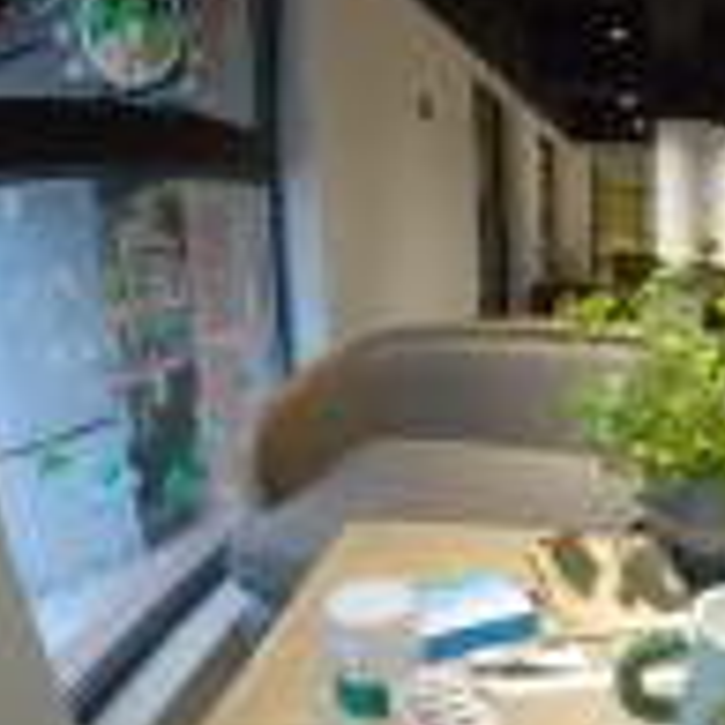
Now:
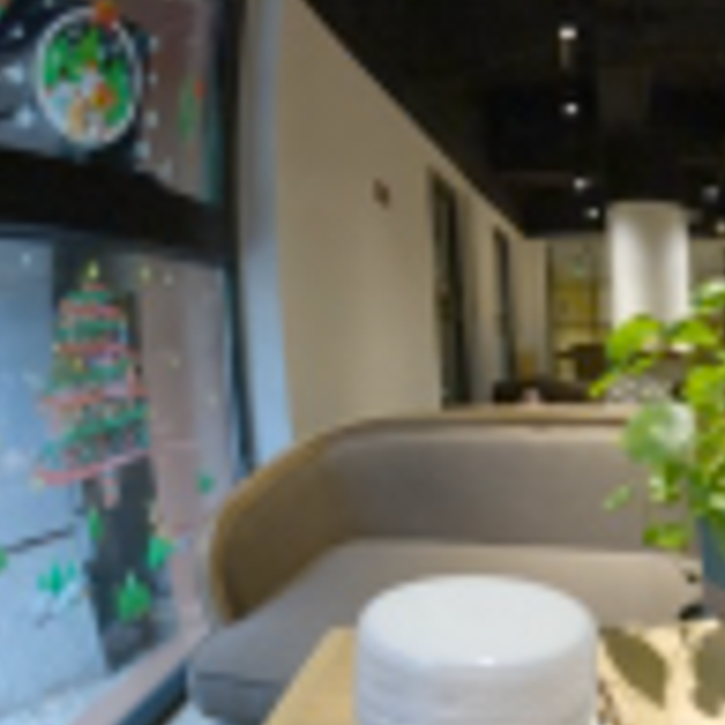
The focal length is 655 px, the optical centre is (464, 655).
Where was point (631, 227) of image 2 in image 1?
[677, 145]
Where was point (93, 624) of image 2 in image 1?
[133, 509]
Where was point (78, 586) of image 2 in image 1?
[130, 477]
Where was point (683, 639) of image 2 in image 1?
[616, 549]
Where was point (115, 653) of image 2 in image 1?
[153, 533]
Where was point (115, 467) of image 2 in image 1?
[166, 370]
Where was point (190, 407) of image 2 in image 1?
[234, 312]
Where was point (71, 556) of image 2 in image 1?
[119, 446]
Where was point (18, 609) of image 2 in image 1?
[78, 499]
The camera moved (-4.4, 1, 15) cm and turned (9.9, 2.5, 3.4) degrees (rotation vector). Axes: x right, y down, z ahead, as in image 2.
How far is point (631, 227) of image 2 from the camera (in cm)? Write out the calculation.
Same point in image 1: (677, 145)
Lens distortion: too large to triangulate
Depth ≈ 425.0 cm
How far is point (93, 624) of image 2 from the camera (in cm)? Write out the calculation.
Same point in image 1: (133, 509)
Lens distortion: too large to triangulate
Depth ≈ 107.3 cm
